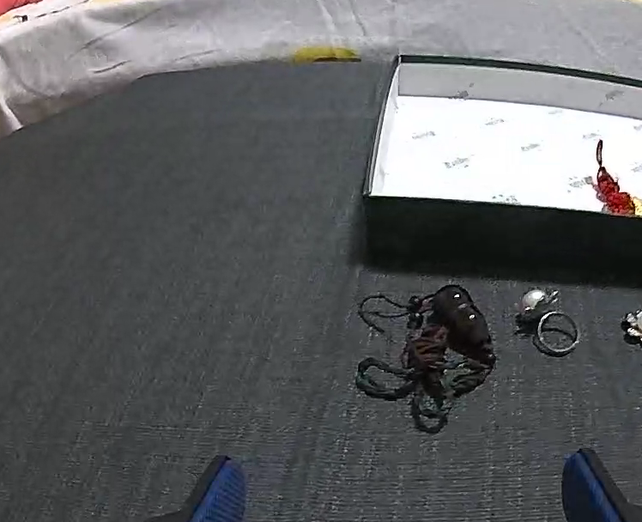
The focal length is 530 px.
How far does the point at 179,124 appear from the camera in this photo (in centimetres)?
41.9

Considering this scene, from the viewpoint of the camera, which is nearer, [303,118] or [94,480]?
[94,480]

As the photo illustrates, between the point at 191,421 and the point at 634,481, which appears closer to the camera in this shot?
the point at 634,481

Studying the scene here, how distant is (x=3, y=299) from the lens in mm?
261

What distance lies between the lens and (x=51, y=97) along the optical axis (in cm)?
64.8

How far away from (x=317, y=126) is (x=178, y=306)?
0.651 feet

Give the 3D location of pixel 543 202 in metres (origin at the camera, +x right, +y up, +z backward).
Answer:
(0.123, 0.035, -0.276)

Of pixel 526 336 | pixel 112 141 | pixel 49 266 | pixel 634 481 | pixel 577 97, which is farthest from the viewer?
pixel 112 141

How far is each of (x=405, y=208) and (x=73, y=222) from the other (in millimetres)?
214

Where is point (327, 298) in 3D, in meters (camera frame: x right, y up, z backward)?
(0.003, -0.016, -0.234)

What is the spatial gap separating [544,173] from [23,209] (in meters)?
0.355

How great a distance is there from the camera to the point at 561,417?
17.3cm

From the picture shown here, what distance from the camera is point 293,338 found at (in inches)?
8.54

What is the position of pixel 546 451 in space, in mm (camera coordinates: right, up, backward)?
(78, -66, -164)

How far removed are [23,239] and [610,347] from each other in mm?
342

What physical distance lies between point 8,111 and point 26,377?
0.629 metres

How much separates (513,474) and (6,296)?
0.898ft

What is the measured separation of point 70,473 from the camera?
175 millimetres

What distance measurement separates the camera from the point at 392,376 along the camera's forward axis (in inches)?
7.76

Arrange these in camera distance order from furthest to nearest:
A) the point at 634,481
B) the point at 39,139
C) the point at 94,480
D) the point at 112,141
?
1. the point at 39,139
2. the point at 112,141
3. the point at 94,480
4. the point at 634,481

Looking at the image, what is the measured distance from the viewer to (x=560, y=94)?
371 millimetres

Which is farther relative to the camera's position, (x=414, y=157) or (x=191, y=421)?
(x=414, y=157)

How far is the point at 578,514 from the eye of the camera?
9.1cm
